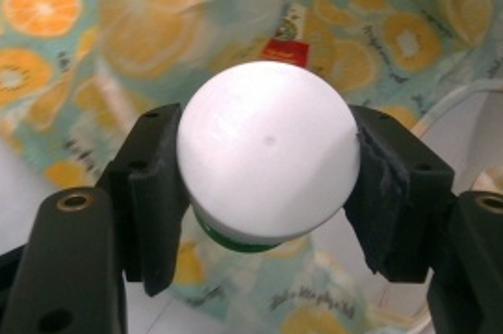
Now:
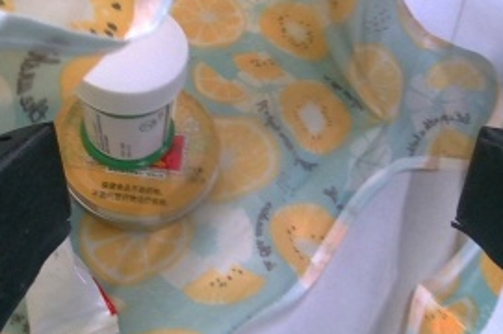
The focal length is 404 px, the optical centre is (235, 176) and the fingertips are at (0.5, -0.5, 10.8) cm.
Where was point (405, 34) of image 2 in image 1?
out of view
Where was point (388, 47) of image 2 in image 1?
out of view
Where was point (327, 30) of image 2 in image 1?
out of view
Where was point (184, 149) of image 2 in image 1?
[309, 53]
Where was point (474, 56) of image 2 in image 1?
out of view
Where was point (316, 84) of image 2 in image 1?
[414, 16]
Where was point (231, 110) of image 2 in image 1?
[342, 32]
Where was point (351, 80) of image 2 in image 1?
[446, 11]
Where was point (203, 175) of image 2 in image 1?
[323, 72]
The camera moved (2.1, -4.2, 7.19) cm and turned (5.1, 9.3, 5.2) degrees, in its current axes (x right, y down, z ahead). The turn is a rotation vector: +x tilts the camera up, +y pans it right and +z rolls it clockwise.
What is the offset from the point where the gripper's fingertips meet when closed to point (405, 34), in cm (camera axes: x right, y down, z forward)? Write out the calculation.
Same point in image 1: out of view, so can't triangulate
Depth ≈ 22.6 cm
Right of the camera = (x - centre x) × depth / focal length = (405 - 235) × 22.6 / 404 = 9.5 cm
Down from the camera = (y - centre y) × depth / focal length = (34 - 176) × 22.6 / 404 = -7.9 cm
From the fingertips = (right, down, depth) - fingertips = (9.5, -7.9, 22.6) - (0.5, -0.5, 10.8) = (9.0, -7.4, 11.8) cm
Between the fingers? no
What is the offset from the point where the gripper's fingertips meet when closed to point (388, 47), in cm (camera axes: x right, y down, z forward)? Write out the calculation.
Same point in image 1: out of view, so can't triangulate
Depth ≈ 22.4 cm
Right of the camera = (x - centre x) × depth / focal length = (388 - 235) × 22.4 / 404 = 8.5 cm
Down from the camera = (y - centre y) × depth / focal length = (47 - 176) × 22.4 / 404 = -7.2 cm
From the fingertips = (right, down, depth) - fingertips = (8.5, -7.2, 22.4) - (0.5, -0.5, 10.8) = (8.0, -6.7, 11.6) cm
Between the fingers? no
